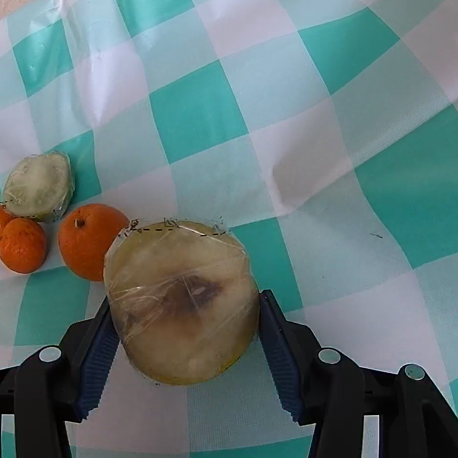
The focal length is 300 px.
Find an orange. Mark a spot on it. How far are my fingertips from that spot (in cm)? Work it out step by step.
Where the fingertips would meet: at (192, 306), depth ~ 12.9 cm
Orange: at (89, 230), depth ~ 15.2 cm
Ahead = object depth - fingertip depth = 15.2 - 12.9 = 2.3 cm
Right of the fingertips ~ -5.4 cm
Down from the fingertips ~ -3.3 cm
Straight-line distance = sqrt(ahead**2 + right**2 + down**2) = sqrt(2.3**2 + (-5.4)**2 + (-3.3)**2) = 6.7 cm
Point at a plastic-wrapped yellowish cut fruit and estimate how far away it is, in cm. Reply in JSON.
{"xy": [181, 286], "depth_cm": 10.2}
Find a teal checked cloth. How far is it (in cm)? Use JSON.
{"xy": [362, 98], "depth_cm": 13.0}
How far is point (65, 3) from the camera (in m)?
0.195
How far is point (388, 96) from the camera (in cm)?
11.3
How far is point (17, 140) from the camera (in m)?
0.240
